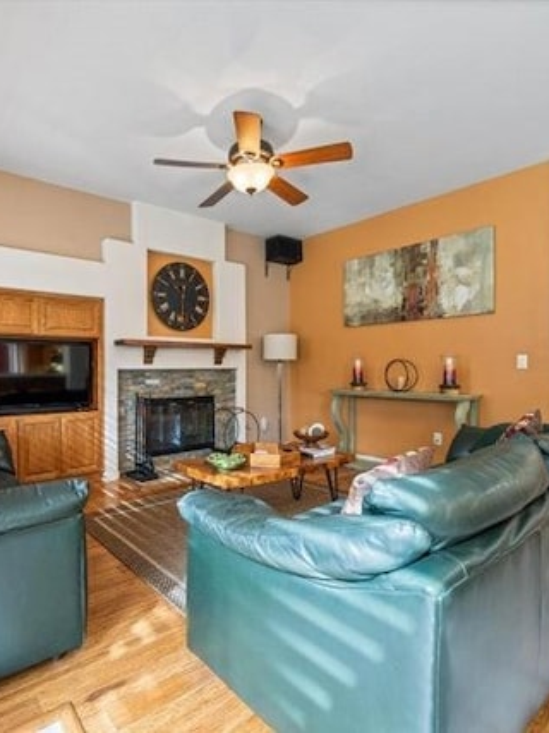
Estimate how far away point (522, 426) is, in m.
2.266
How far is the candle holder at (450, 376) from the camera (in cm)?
410.5
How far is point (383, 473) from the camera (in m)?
1.538
